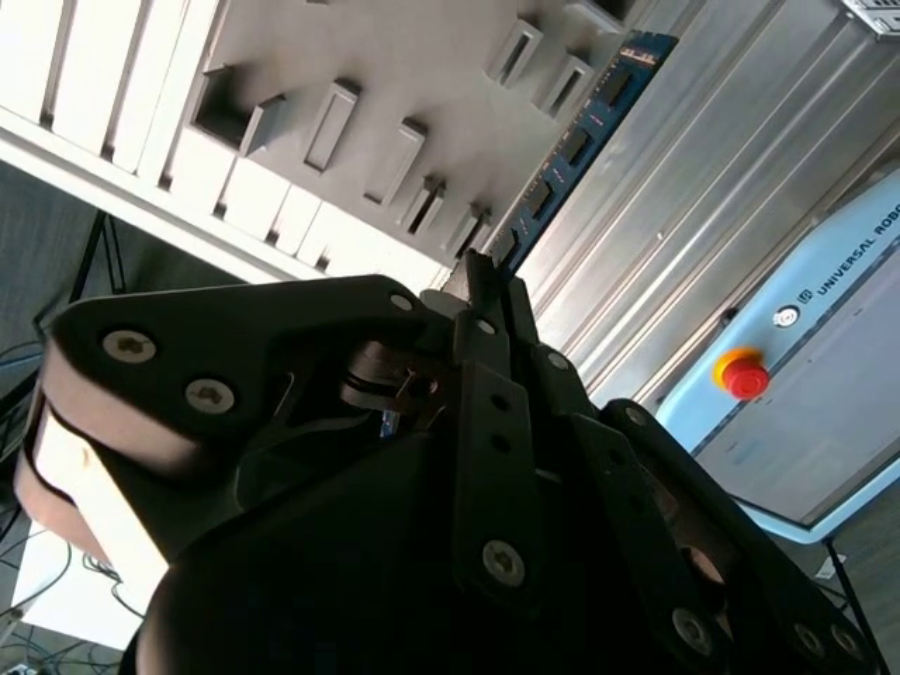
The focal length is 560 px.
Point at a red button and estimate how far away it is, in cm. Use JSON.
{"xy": [746, 378], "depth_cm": 38.4}
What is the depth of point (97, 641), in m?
1.80
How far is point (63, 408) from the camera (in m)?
0.07
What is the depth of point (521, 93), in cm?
34.2
